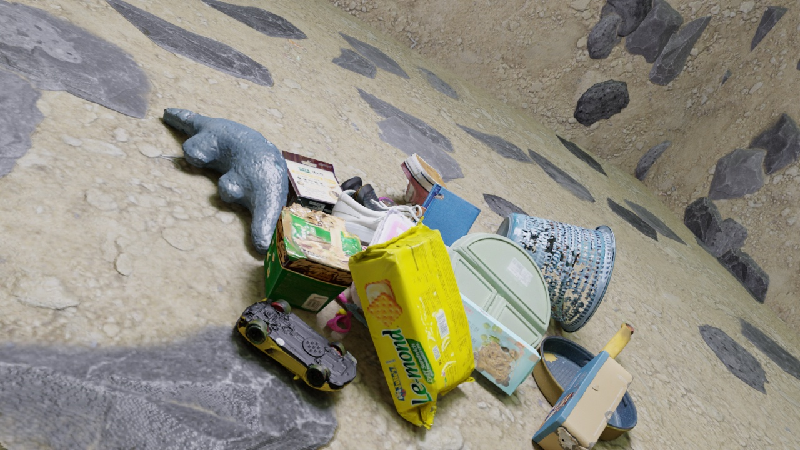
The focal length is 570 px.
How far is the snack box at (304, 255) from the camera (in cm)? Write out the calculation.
Edges: (326, 214), (295, 308)
True span: about 13.3 cm
Apparent span = sqrt((326 - 295)^2 + (308 - 214)^2) = 99 px
Distance from the camera = focal length * true span / apparent span = 570 * 13.3 / 99 = 76.6 cm
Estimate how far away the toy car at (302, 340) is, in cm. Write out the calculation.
Edges: (248, 306), (348, 384)
True span: about 15.0 cm
Apparent span = sqrt((348 - 248)^2 + (384 - 306)^2) = 127 px
Distance from the camera = focal length * true span / apparent span = 570 * 15.0 / 127 = 67.3 cm
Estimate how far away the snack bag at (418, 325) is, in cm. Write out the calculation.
Edges: (370, 244), (431, 426)
True span: about 25.2 cm
Apparent span = sqrt((431 - 370)^2 + (426 - 244)^2) = 192 px
Distance from the camera = focal length * true span / apparent span = 570 * 25.2 / 192 = 74.8 cm
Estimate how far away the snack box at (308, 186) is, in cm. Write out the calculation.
Edges: (282, 151), (330, 213)
True span: about 13.8 cm
Apparent span = sqrt((330 - 282)^2 + (213 - 151)^2) = 78 px
Distance from the camera = focal length * true span / apparent span = 570 * 13.8 / 78 = 100.8 cm
